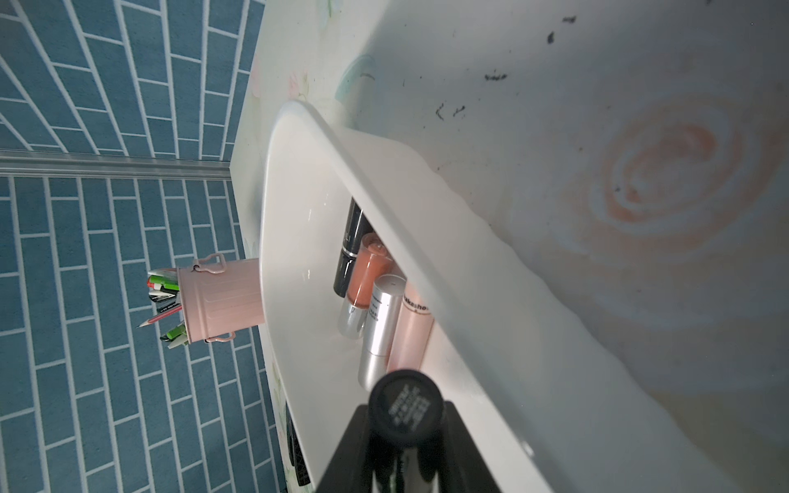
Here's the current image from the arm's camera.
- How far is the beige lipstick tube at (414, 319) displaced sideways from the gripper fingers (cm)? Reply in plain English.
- Best guess: 0.8 cm to the right.
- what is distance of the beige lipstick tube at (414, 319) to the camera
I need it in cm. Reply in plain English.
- 14.5 cm or so.
